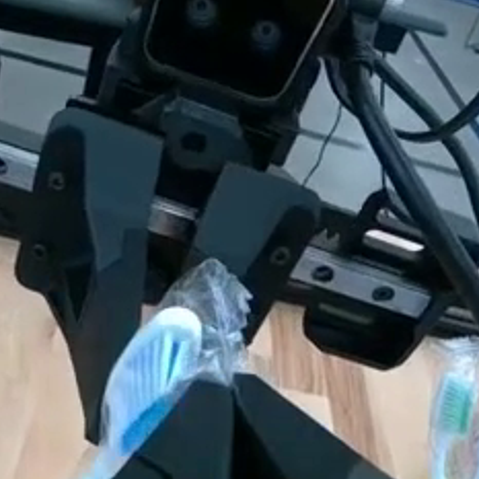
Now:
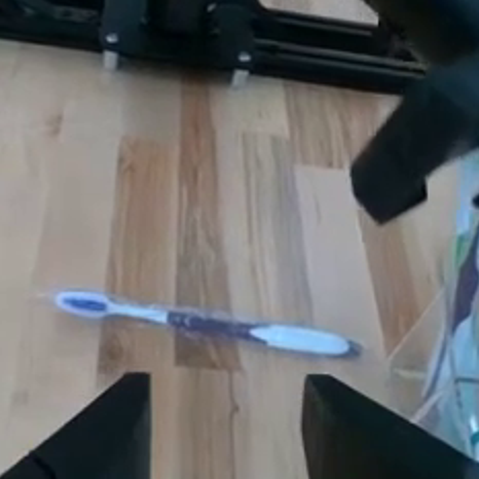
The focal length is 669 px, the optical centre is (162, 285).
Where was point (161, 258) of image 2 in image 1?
hidden
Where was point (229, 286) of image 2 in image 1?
out of view
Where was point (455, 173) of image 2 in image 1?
[428, 407]
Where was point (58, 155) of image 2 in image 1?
[50, 360]
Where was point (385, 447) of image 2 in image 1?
on the gripper
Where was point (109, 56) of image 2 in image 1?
hidden
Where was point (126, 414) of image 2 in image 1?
on the gripper
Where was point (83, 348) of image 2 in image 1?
out of view
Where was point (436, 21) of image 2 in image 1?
moved
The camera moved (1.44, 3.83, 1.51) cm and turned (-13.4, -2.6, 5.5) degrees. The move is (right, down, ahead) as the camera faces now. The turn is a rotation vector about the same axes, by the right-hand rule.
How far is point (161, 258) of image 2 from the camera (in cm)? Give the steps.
Same point in image 1: hidden, so can't triangulate
Depth ~ 43.1 cm
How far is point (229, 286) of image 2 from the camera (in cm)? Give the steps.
Same point in image 1: out of view, so can't triangulate
Depth ~ 42.5 cm
